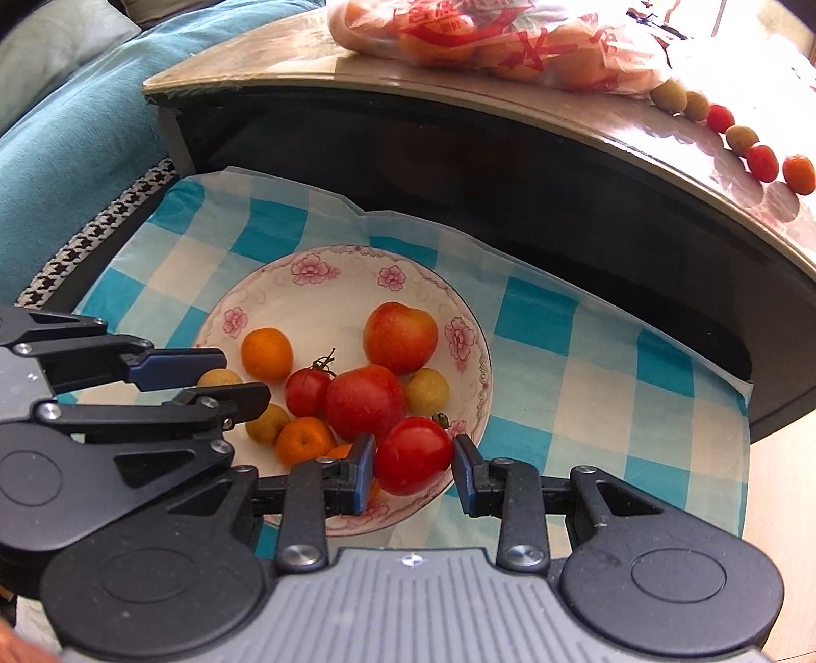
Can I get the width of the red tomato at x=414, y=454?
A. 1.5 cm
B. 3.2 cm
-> B
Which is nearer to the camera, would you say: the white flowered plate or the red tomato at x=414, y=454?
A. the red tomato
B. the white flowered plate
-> A
